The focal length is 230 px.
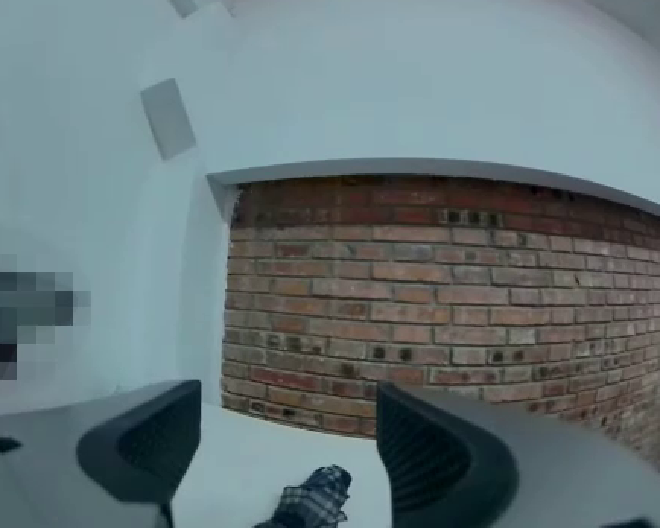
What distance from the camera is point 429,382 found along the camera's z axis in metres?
0.629

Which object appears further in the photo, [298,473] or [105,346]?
[105,346]

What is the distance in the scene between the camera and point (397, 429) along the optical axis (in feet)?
0.246

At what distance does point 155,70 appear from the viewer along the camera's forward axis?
1.480 ft

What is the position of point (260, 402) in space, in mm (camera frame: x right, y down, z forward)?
(-214, 461, 659)

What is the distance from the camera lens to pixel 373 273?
27.27 inches

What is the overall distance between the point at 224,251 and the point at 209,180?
0.250m

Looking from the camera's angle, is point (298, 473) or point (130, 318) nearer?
point (298, 473)

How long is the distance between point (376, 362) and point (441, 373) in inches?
7.92

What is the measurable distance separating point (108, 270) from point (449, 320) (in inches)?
37.97

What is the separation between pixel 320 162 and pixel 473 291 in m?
0.582

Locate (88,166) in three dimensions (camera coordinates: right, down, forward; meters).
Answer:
(-0.575, -0.252, 0.347)

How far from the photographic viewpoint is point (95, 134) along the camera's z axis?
0.347 metres

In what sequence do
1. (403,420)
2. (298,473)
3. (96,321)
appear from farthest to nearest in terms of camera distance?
1. (96,321)
2. (298,473)
3. (403,420)

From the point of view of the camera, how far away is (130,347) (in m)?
0.476

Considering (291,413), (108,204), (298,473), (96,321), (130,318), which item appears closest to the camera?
(298,473)

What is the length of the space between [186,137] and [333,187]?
0.496 m

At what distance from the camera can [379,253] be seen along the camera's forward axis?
2.294 ft

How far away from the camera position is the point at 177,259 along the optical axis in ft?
1.770

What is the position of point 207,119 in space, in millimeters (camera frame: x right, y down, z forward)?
(-382, -484, 609)

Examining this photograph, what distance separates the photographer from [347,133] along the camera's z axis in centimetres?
59.4

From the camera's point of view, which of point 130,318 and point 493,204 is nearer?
point 130,318

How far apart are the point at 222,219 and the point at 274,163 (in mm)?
288
